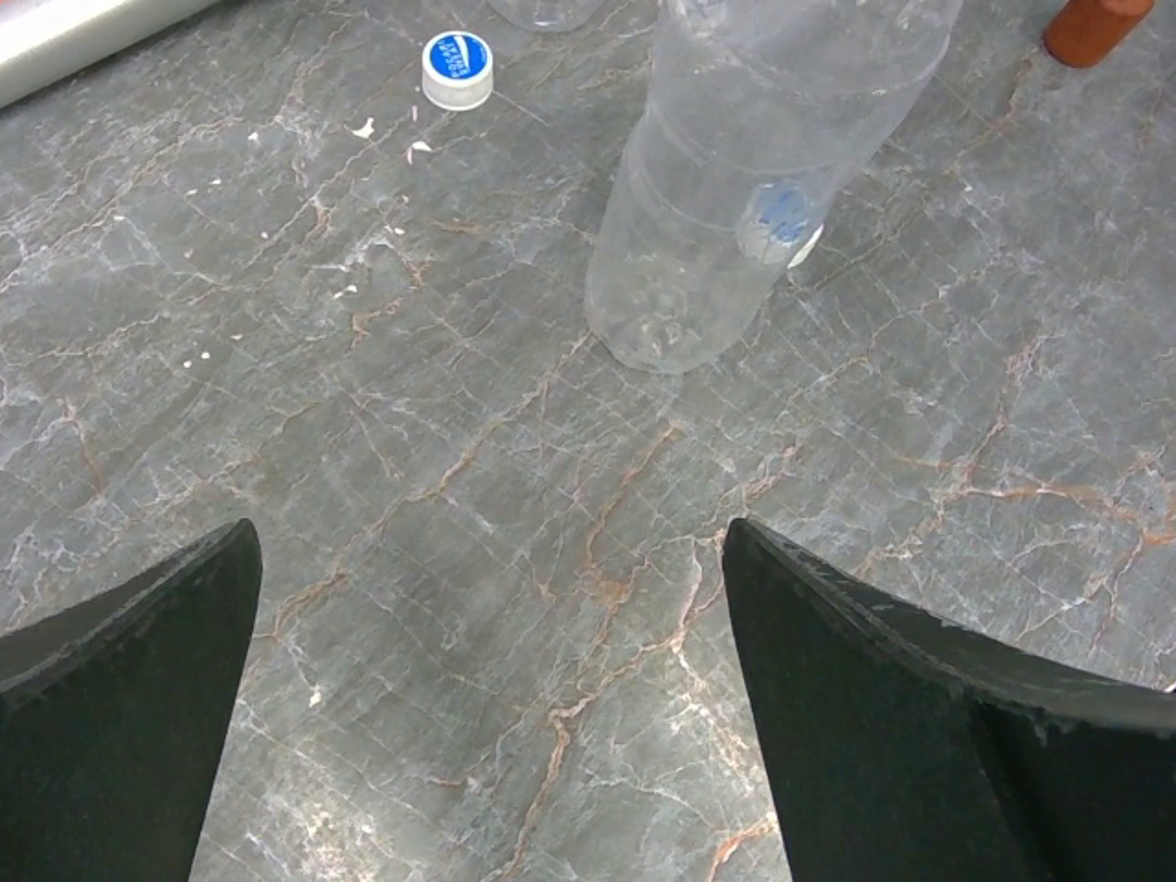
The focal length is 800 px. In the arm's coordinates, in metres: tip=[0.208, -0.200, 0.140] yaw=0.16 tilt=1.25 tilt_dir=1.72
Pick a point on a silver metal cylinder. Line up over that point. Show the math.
Silver metal cylinder: at (28, 41)
Going straight down, the gripper lands at: (480, 633)
Gap right in the image ≈ -0.180 m
Gap up in the image ≈ 0.222 m
Image right, in the arm's axes = (cos(yaw), sin(yaw)) = (cos(0.16), sin(0.16)) = (0.987, 0.159)
Image up, in the arm's axes = (-sin(yaw), cos(yaw)) = (-0.159, 0.987)
Move = gap right * image right + gap up * image up = -0.180 * (0.987, 0.159) + 0.222 * (-0.159, 0.987) = (-0.213, 0.190) m
Target = tip + move = (0.208, -0.200) + (-0.213, 0.190) = (-0.005, -0.010) m
Length of the move = sqrt((-0.213)^2 + 0.190^2) = 0.285 m
Lined up already (within 0.02 m)? 0.285 >= 0.02, so no
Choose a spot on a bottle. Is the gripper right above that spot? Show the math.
Bottle: at (785, 87)
Going straight down, the gripper lands at: (480, 633)
Gap right in the image ≈ 0.061 m
Gap up in the image ≈ 0.095 m
Image right, in the arm's axes = (cos(yaw), sin(yaw)) = (cos(0.16), sin(0.16)) = (0.987, 0.159)
Image up, in the arm's axes = (-sin(yaw), cos(yaw)) = (-0.159, 0.987)
Move = gap right * image right + gap up * image up = 0.061 * (0.987, 0.159) + 0.095 * (-0.159, 0.987) = (0.045, 0.103) m
Target = tip + move = (0.208, -0.200) + (0.045, 0.103) = (0.253, -0.097) m
Length of the move = sqrt(0.045^2 + 0.103^2) = 0.112 m
Lined up (within 0.02 m)? 0.112 >= 0.02, so no
